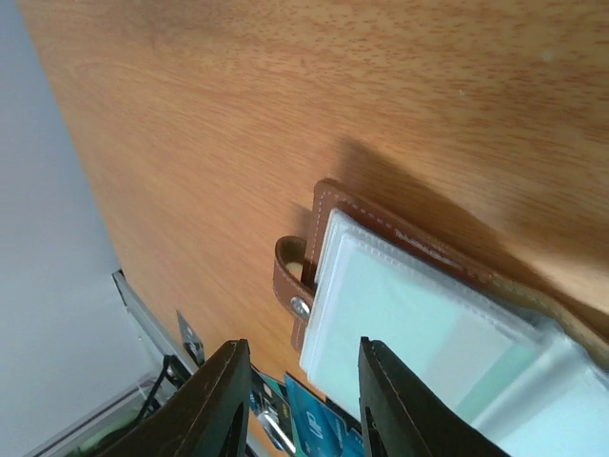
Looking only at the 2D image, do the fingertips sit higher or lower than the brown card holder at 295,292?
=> Lower.
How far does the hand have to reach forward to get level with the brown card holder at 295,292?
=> 0.045 m.
